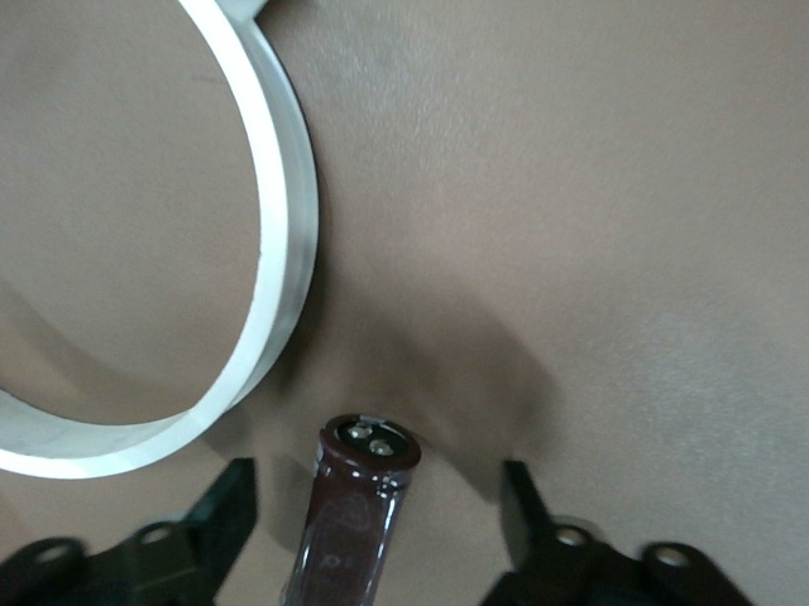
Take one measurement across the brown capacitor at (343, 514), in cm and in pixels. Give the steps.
True size ≈ 2.4 cm
Edges: (309, 506), (392, 526)
Size in pixels = √((392 - 309)² + (526 - 506)²) = 85 px
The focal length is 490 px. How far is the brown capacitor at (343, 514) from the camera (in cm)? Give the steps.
Distance from the camera = focal length · true size / size in pixels = 490 · 2.4 / 85 = 13.8 cm
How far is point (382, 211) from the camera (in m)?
0.141
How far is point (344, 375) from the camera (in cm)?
15.2
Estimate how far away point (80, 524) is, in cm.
17.8
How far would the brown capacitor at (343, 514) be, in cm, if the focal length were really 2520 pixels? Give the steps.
Distance from the camera = focal length · true size / size in pixels = 2520 · 2.4 / 85 = 71.2 cm
